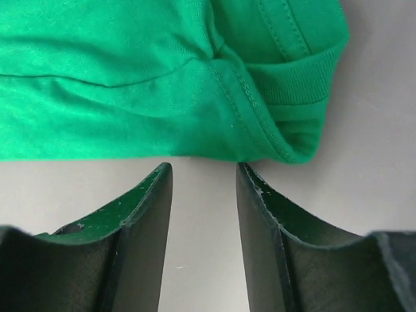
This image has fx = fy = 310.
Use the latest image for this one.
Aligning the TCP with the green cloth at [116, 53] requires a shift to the left.
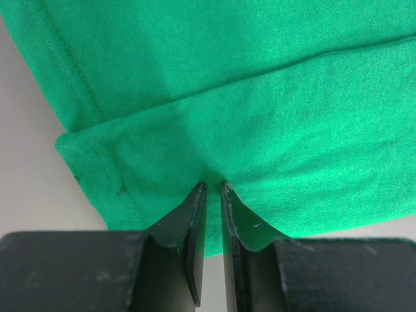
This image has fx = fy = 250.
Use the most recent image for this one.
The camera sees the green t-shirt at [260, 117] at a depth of 5 inches.
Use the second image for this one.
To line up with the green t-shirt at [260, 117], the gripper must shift right.
